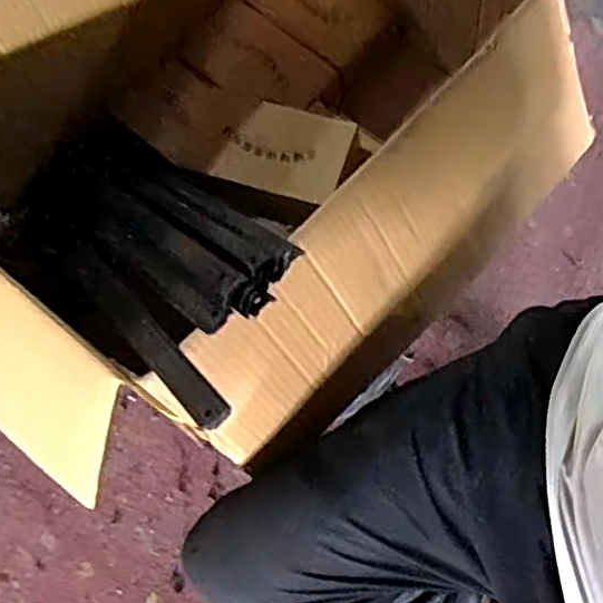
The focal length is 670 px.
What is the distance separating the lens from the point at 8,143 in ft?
2.438

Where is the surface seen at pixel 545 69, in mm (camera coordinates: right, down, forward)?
(215, -197, 601)

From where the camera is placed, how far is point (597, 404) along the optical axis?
39.1cm

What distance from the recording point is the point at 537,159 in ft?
2.065

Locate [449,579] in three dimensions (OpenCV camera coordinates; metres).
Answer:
(0.109, 0.207, 0.466)

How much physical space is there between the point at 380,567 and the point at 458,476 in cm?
10.0

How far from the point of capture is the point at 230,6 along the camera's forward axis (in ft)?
2.631

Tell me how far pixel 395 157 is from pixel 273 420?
22.6cm

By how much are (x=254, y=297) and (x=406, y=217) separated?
16.0 centimetres

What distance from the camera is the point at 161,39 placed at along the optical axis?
0.792m

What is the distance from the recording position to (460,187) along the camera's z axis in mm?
584

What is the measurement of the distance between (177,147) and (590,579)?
0.590m

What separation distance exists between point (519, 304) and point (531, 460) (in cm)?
71.8

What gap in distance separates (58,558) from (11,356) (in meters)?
0.583

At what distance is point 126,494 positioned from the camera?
3.438 feet

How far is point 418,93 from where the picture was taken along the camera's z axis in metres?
0.771

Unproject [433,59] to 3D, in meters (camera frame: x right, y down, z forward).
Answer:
(0.149, -0.255, 0.776)

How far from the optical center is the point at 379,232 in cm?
54.8
